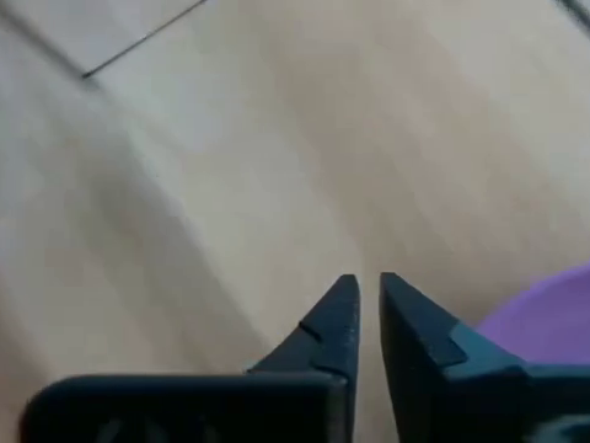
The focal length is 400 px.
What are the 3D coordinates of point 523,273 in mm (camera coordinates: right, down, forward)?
(83, 19, 138)

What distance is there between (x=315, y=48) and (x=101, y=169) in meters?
0.125

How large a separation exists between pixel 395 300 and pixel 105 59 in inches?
8.14

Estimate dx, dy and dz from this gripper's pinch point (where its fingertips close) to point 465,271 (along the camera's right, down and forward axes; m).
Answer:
(0.042, 0.000, 0.034)

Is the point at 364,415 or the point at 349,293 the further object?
the point at 364,415

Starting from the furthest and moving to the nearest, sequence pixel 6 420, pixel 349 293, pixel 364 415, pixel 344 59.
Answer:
pixel 6 420
pixel 344 59
pixel 364 415
pixel 349 293

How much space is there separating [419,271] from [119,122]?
6.57 inches

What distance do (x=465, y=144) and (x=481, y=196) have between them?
0.021 m

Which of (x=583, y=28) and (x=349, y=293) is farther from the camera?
(x=583, y=28)

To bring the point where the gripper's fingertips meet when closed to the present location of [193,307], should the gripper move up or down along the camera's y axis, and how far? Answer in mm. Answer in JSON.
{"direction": "down", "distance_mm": 22}

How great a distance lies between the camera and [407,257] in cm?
14.5

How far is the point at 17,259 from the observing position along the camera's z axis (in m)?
0.209

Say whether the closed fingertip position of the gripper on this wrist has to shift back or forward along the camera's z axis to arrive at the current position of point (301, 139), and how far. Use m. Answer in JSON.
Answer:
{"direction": "forward", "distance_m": 0.050}

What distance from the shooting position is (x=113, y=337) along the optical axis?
198 mm

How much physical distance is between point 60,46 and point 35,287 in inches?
4.99

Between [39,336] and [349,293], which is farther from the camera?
[39,336]

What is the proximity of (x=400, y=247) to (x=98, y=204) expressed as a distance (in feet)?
0.497

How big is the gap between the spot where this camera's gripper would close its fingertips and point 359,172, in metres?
0.058

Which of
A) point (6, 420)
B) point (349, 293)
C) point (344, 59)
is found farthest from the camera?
point (6, 420)

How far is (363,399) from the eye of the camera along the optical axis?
0.139 metres

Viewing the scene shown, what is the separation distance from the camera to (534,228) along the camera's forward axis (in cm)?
14.0

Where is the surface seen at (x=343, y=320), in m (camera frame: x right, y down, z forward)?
(0.009, 0.019, 0.076)

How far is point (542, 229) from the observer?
139 mm

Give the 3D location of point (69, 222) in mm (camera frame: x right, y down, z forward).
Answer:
(-112, 0, 209)

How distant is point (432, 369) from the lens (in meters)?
0.060

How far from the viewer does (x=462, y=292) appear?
0.463ft

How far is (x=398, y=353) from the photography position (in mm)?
78
